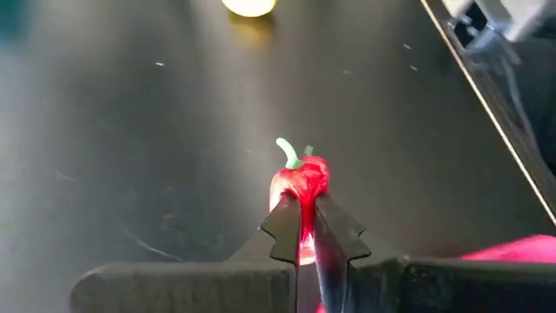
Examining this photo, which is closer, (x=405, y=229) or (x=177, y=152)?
(x=405, y=229)

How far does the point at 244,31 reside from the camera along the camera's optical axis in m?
0.35

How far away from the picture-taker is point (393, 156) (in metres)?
0.28

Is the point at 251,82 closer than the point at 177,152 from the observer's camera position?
No

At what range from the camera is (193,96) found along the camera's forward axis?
312 millimetres

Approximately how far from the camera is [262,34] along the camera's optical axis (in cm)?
34.4

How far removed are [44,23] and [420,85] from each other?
46.6 cm

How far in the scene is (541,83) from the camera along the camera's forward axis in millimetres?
286

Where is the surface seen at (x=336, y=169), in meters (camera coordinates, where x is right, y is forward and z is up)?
(0.056, 0.279, -0.011)

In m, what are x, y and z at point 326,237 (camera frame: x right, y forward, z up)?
(0.012, 0.075, -0.021)

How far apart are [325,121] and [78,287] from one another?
0.921 feet

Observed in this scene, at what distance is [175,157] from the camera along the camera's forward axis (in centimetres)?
28.6

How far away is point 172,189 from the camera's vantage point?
0.896 feet

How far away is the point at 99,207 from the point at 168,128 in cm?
10.1

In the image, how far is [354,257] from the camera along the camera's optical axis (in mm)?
60

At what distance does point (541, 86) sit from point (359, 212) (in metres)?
0.23

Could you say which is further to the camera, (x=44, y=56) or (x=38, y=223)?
(x=44, y=56)

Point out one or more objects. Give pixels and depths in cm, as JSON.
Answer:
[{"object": "red pepper", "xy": [299, 177], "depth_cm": 10.2}]
